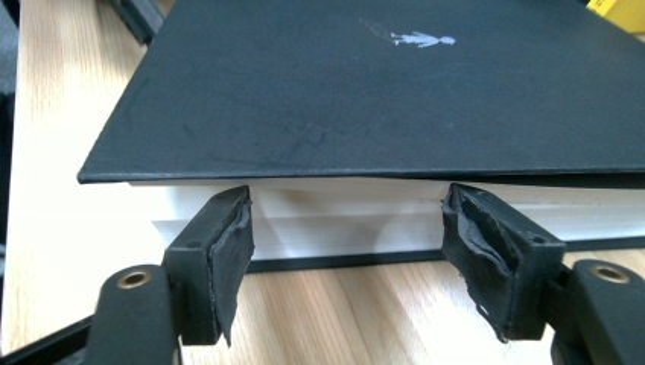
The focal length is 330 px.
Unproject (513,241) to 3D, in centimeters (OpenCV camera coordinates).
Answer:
(4.1, 1.2, 7.0)

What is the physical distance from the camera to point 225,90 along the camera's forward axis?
0.353 ft

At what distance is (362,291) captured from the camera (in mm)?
124

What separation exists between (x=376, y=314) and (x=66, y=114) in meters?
0.175

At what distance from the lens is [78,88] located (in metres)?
0.175

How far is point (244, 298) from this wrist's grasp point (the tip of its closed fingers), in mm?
51

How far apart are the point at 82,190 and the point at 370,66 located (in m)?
0.132

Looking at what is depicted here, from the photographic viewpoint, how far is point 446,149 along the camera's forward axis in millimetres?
93

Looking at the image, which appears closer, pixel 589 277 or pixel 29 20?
pixel 589 277

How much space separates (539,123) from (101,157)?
0.126 metres

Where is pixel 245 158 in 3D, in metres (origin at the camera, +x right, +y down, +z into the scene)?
(-0.020, -0.006, 0.087)

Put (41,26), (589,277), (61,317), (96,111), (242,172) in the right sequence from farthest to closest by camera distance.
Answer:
(41,26) > (96,111) > (61,317) > (242,172) > (589,277)

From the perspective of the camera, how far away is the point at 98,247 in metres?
0.127

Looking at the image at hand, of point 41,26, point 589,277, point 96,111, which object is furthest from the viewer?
point 41,26

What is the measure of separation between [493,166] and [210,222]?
0.074m

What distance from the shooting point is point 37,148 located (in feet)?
0.498

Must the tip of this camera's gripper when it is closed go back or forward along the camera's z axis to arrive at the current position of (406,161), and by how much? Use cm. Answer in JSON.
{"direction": "back", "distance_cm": 2.4}

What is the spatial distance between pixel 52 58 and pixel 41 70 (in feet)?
0.036

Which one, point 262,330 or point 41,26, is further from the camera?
point 41,26

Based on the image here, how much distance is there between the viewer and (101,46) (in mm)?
197

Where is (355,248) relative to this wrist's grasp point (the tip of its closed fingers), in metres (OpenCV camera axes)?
(0.004, 0.017, 0.018)

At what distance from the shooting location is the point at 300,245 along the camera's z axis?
0.126 meters

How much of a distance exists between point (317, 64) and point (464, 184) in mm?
73

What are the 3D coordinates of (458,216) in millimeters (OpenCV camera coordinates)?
(36, 9, 87)

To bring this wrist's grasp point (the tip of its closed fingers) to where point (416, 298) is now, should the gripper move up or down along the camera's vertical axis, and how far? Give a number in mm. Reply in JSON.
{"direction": "down", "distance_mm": 35}

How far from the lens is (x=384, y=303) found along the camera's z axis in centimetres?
12.2
